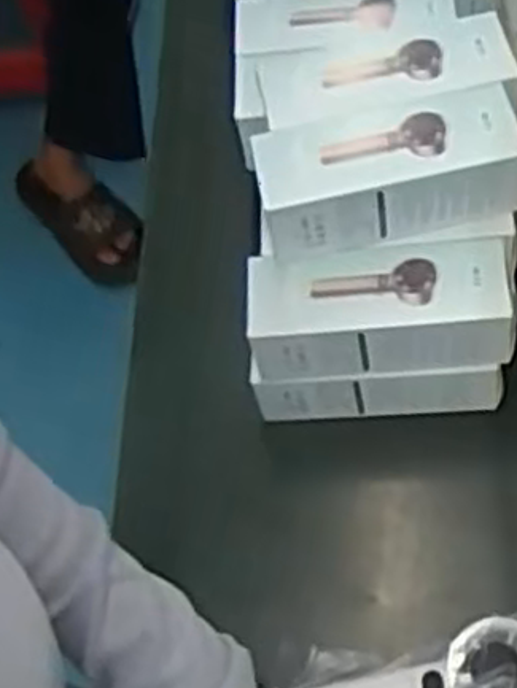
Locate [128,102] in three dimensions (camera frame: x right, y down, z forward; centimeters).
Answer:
(-18.9, -35.7, 163.6)

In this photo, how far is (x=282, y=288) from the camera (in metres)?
0.694

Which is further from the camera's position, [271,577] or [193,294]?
[193,294]

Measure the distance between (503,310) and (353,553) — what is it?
192 millimetres

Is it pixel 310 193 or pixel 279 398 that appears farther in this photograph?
pixel 279 398

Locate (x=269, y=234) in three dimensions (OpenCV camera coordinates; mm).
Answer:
(8, -69, 691)

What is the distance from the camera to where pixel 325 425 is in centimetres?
77.8

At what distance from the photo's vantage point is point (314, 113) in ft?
2.250

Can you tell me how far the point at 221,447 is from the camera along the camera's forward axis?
78.3 centimetres

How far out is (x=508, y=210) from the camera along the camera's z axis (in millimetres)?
683

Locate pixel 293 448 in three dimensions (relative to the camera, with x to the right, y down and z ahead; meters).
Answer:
(0.026, 0.073, 0.775)

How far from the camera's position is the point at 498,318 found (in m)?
0.657

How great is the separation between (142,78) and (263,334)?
1003 millimetres

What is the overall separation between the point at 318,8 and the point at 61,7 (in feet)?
2.895

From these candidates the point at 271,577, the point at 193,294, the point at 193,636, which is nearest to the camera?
the point at 193,636

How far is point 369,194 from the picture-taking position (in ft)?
2.134

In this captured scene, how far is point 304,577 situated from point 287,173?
0.262 metres

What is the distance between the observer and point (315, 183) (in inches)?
25.90

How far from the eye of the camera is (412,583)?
27.74 inches

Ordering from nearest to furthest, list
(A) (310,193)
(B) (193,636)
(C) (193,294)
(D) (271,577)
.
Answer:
(B) (193,636) < (A) (310,193) < (D) (271,577) < (C) (193,294)

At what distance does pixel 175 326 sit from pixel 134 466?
11.7 centimetres

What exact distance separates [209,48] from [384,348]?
151.2 cm
